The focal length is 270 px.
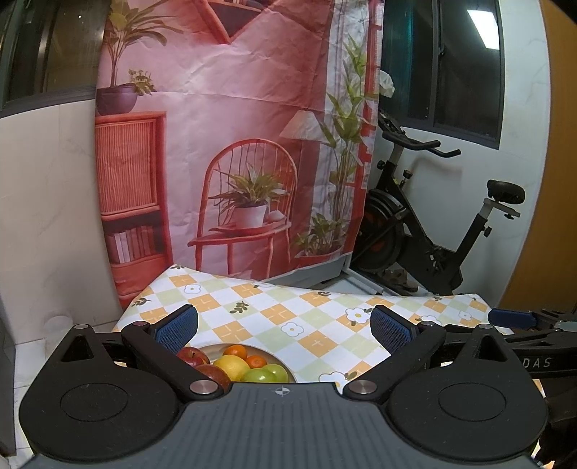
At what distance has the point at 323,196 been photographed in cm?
120.6

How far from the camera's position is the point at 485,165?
1.121 metres

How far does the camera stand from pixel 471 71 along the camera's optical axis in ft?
3.584

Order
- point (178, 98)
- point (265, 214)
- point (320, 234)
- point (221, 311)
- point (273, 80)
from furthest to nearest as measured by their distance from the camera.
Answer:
point (320, 234), point (265, 214), point (273, 80), point (178, 98), point (221, 311)

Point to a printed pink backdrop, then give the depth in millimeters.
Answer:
(234, 144), 836 millimeters

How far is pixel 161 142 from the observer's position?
68.2 centimetres

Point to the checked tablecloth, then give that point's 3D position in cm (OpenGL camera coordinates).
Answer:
[289,310], at (1.3, -13.8, -55.2)

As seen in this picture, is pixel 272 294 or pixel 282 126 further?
pixel 282 126

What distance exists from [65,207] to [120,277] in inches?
15.67

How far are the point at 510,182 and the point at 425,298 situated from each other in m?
1.037

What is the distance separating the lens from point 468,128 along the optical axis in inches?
48.68

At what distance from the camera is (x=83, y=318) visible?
3.109ft

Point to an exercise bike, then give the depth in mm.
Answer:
(440, 267), 1220 mm

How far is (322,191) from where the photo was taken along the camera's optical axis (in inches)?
46.94

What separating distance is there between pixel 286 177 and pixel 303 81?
39.2cm

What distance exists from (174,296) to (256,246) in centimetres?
55.0

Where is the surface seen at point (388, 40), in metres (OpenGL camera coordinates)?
(0.826, 1.585, -1.536)

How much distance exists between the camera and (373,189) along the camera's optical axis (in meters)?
1.448

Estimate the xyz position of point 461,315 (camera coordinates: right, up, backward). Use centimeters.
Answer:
(44.9, -17.8, -55.4)

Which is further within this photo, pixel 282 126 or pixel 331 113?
pixel 331 113

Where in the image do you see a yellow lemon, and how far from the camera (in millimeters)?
(232,366), 331 millimeters
